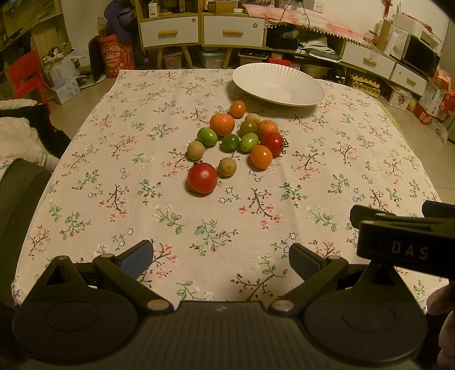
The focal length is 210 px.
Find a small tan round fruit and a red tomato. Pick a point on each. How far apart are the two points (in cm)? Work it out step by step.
Small tan round fruit: at (228, 166), depth ≈ 28.4 cm
Red tomato: at (202, 178), depth ≈ 26.4 cm
Difference across the image ≈ 3.7 cm
Depth difference = 28.4 − 26.4 = 2.0 cm
Distance = √(difference across the image² + depth difference²) = √(3.7² + 2.0²) = 4.2 cm
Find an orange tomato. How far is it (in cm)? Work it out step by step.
Position in the image: (261, 156)
Edge pixels: (252, 148), (269, 165)
Size in the image = √((269 − 252)² + (165 − 148)²) = 24 px
True size ≈ 3.4 cm
Depth = focal length × true size / size in the image = 210 × 3.4 / 24 = 29.8 cm
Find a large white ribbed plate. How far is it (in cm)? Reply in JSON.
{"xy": [272, 82], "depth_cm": 44.9}
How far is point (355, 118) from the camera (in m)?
0.396
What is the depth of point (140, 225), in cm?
25.1
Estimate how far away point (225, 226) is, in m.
0.254
